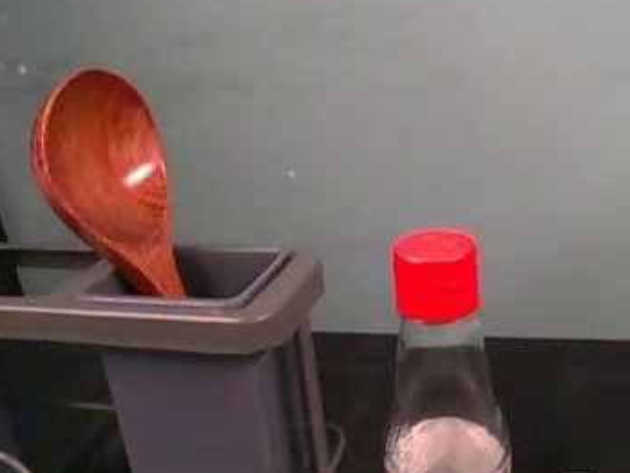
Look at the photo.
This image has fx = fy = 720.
Which sits further from the lens, the red cap seen at column 439, row 278 or the spot at column 388, row 55?
Answer:
the spot at column 388, row 55
Which sits further from the lens, the spot at column 319, row 430 or the spot at column 431, row 272?
Answer:
the spot at column 319, row 430
Which sits further from the lens, the spot at column 600, row 234 or the spot at column 125, row 318?
Answer:
the spot at column 600, row 234
Which sits further from the lens, the spot at column 42, row 78 or the spot at column 493, row 428?
Answer:
the spot at column 42, row 78
If I drew a straight line from the spot at column 125, row 318 to the red cap seen at column 439, row 278, how long would it be?
Answer:
10.1 cm
